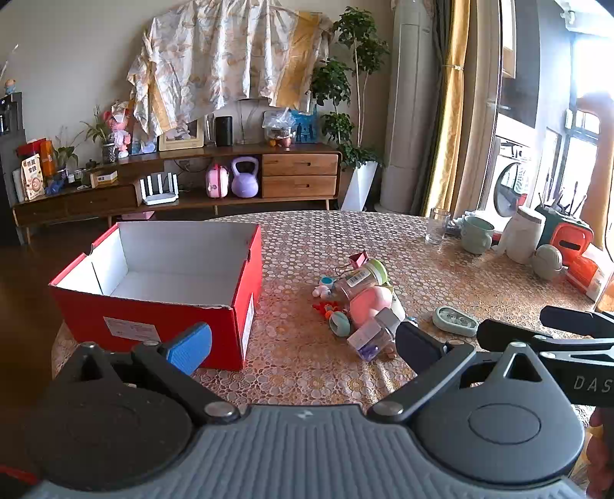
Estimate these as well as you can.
Question: Work out how much farther point (101, 166) lies from the camera than point (147, 283) does. (Unit: cm) Number only.
Answer: 103.5

Question: Can you tell how much farther the camera is from point (288, 148) than from point (278, 263)? (Unit: cm) Number only.
Answer: 126.1

Question: Of point (238, 146) and point (286, 293), which sits deeper in the scene?
Answer: point (238, 146)

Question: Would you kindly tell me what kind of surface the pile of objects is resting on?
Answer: The objects are resting on a table with a speckled brown surface.

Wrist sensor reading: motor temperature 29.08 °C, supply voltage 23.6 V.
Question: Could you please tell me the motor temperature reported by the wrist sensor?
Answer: The reported motor temperature is 29.08 °C.

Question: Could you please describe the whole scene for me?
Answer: A large open box, red outside and white inside, sits on a table with a speckled brown surface, next to a small pile of assorted objects. Black gripper parts fill the lower edge of the view, and mugs and other containers stand towards the right. Behind the table there is a long wooden cabinet with various items on it, a tall potted plant and some curtains.

Question: In this picture, how far from the camera is the red box @ (153, 291)? (Unit: cm) Number only.
Answer: 45.6

